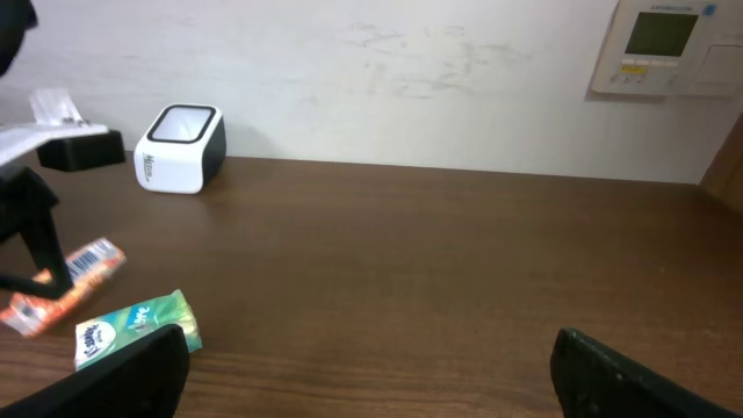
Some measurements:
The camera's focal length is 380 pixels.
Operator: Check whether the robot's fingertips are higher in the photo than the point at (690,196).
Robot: No
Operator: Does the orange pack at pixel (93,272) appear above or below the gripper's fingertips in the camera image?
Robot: Above
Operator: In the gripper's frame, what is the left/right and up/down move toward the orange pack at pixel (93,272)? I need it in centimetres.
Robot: 23 centimetres to the left / 11 centimetres down
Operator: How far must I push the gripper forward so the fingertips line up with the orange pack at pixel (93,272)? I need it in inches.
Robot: Roughly 7 inches
